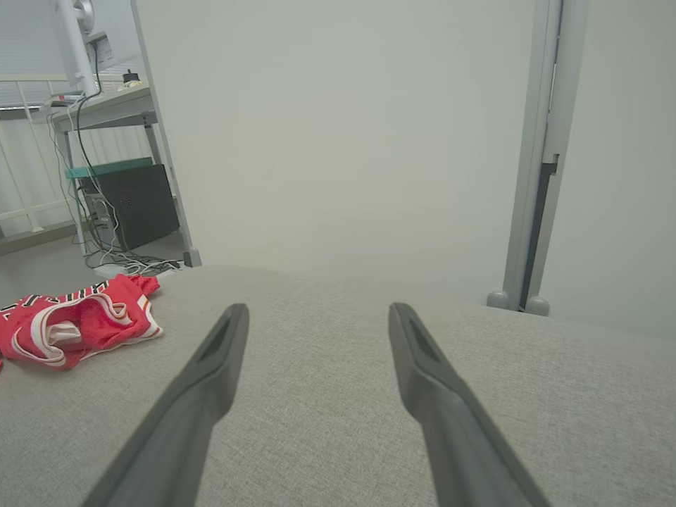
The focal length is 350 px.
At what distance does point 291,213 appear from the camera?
36.90 inches

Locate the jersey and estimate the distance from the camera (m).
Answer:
(51, 324), 0.320 m

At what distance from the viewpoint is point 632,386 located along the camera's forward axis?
0.895ft

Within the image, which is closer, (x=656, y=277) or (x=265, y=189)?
(x=656, y=277)

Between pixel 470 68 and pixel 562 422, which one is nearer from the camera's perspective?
pixel 562 422

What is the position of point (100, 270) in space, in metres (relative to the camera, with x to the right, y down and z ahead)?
(-1.299, 0.087, 1.800)

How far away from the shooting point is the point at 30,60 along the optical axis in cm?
238.7

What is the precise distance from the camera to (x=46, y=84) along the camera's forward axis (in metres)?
2.47

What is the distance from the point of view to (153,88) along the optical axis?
1.02 metres

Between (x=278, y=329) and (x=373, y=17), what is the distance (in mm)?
627

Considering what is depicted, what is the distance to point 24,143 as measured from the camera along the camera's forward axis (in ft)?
7.84

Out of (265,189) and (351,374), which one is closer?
(351,374)

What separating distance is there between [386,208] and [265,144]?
1.182 ft

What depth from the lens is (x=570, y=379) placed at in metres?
0.28

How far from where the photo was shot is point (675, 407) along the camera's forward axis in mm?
249

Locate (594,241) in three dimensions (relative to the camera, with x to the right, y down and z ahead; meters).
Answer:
(0.441, -0.020, 0.626)

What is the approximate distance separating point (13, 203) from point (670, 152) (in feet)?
11.20

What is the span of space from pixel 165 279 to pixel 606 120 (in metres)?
0.75
